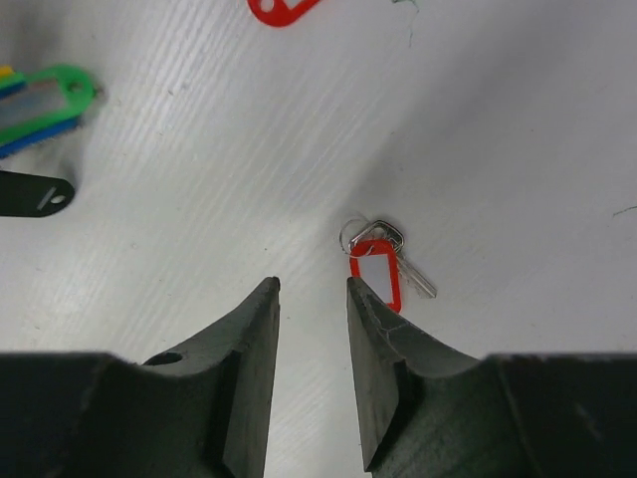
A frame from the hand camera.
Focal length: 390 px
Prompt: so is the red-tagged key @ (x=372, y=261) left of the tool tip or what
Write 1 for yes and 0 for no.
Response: 0

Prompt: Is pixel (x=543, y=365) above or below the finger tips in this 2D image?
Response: below

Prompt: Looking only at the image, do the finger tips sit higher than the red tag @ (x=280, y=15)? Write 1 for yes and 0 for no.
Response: 0

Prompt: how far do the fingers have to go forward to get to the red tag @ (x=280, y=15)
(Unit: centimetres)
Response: 7.4 cm

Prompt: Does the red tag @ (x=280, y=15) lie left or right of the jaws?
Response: left

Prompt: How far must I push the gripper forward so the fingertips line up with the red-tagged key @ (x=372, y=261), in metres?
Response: 0.030 m

